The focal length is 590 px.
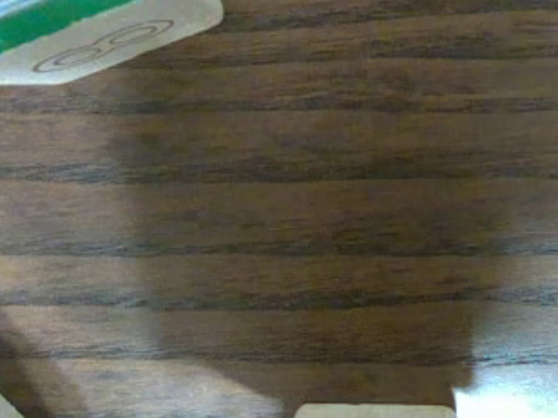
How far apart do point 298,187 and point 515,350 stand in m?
0.048

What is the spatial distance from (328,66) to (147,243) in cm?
4.2

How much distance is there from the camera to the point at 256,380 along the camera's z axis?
106 mm

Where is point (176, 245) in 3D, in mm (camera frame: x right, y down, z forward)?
(-17, 6, 103)

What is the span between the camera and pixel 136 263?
0.105 meters

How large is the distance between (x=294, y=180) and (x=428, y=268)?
0.027m

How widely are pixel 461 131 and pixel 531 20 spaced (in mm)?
20

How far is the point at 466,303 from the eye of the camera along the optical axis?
0.098 meters

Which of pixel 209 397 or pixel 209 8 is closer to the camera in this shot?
pixel 209 8

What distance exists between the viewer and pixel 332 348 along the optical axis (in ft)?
0.338

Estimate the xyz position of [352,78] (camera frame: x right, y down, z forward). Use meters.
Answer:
(0.012, -0.020, 0.093)

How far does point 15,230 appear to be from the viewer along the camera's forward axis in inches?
4.20

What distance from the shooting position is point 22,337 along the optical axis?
0.111m

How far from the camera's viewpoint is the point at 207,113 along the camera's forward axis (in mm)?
98

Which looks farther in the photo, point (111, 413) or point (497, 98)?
point (111, 413)

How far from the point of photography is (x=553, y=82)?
0.291 feet

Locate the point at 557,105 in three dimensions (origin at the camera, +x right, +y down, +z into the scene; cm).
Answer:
(4.4, -1.7, 8.9)

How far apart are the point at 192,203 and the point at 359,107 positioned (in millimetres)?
32

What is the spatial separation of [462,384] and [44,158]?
3.19 inches

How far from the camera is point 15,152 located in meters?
0.104
